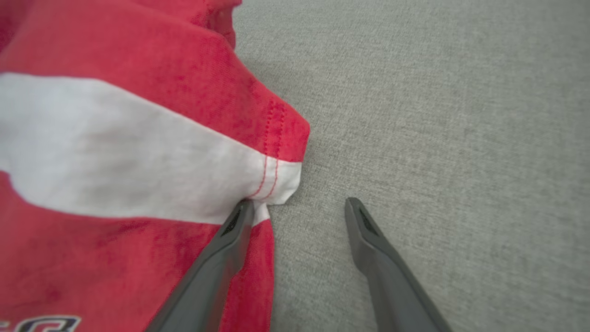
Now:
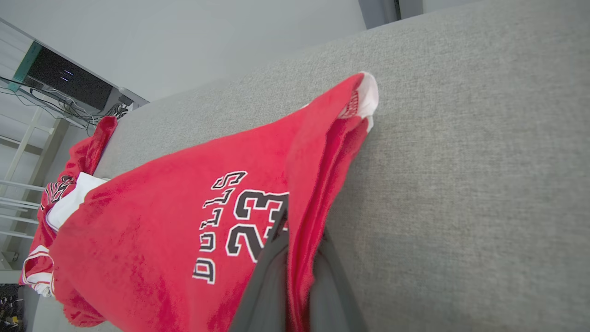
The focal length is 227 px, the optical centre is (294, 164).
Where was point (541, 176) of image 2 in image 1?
out of view
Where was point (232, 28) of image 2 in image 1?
out of view
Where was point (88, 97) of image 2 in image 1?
out of view
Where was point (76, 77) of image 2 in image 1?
out of view
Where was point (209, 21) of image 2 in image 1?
out of view
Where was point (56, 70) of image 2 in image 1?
out of view
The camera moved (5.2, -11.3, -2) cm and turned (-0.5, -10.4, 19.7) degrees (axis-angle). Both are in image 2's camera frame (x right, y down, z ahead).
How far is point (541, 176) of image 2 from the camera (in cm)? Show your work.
Match in image 1: out of view, so can't triangulate
Depth ≈ 9.8 cm
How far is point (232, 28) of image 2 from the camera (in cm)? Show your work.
Match in image 1: out of view, so can't triangulate
Depth ≈ 56.6 cm
